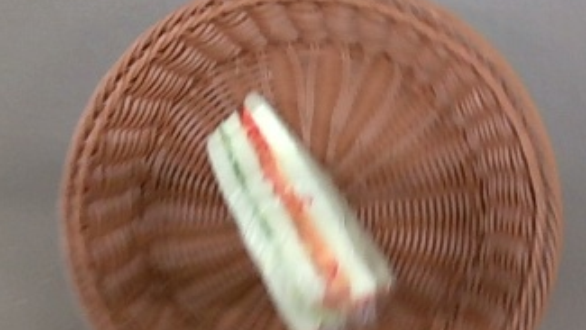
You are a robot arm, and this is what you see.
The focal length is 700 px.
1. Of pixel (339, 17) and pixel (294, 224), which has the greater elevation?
pixel (294, 224)
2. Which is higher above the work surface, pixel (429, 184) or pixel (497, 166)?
pixel (497, 166)
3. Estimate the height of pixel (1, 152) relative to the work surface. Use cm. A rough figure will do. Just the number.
0
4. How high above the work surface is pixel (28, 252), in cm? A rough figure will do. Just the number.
0
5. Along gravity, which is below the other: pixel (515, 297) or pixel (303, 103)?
pixel (303, 103)
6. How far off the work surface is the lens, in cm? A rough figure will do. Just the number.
45
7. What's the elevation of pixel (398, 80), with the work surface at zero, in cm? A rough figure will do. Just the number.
2
